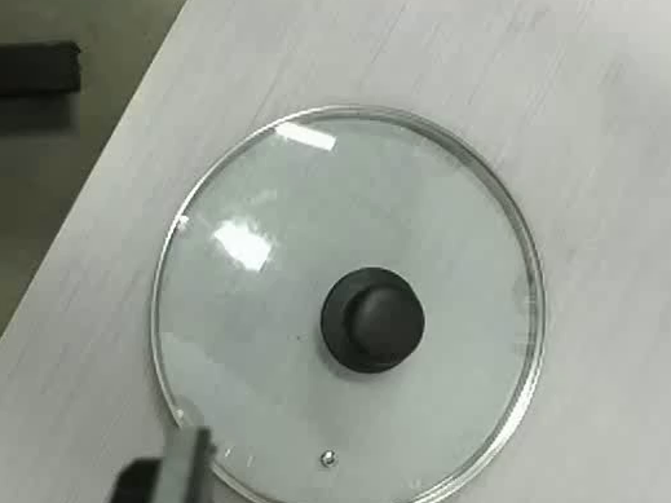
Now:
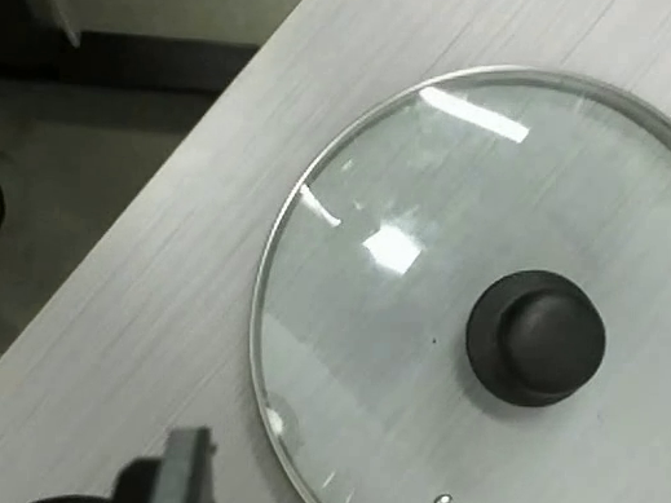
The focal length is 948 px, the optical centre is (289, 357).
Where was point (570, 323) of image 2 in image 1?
[398, 309]
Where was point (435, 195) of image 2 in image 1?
[277, 221]
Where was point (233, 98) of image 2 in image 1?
[101, 172]
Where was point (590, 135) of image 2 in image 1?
[386, 150]
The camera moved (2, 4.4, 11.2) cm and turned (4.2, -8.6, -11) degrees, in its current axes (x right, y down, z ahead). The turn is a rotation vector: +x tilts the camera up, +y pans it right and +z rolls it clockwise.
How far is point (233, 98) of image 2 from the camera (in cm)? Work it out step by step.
Same point in image 1: (101, 172)
Lens distortion: small
With the camera's turn undone = (101, 172) rotated by (-4.2, 8.6, 11) degrees = (277, 227)
Parallax in y = 227 - 98 = 129 px
Pixels from centre = 227 - 357 = -130 px
Depth = (focal length * move down - pixels from centre * move ahead) / parallax = (948 * 4.4 - (-130) * 11.2) / 129 = (4171.2 - (-1456)) / 129 = 5627.2 / 129 = 43.6 cm
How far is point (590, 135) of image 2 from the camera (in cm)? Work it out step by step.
Same point in image 1: (386, 150)
Lens distortion: small
With the camera's turn undone = (386, 150) rotated by (-4.2, 8.6, 11) degrees = (562, 253)
Parallax in y = 253 - 135 = 118 px
Pixels from centre = 253 - 357 = -104 px
Depth = (focal length * move down - pixels from centre * move ahead) / parallax = (948 * 4.4 - (-104) * 11.2) / 118 = (4171.2 - (-1164.8)) / 118 = 5336 / 118 = 45.2 cm
